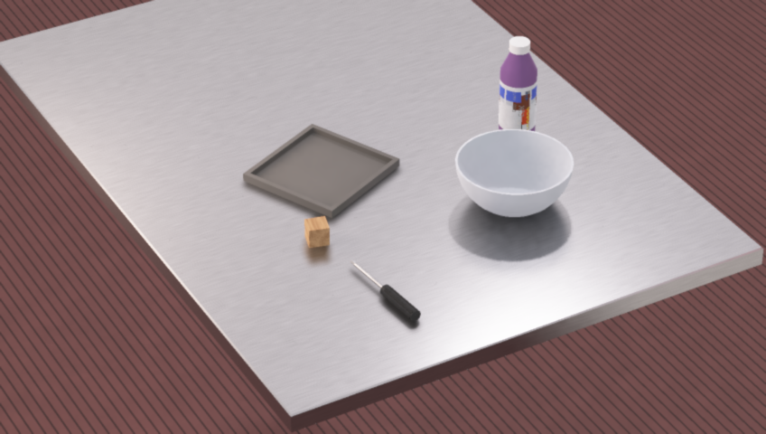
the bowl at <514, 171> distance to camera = 3.46 m
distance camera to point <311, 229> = 3.32 m
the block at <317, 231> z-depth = 3.32 m
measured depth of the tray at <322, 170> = 3.49 m
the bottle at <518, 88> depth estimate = 3.50 m
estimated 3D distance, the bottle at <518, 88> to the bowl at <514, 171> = 0.13 m
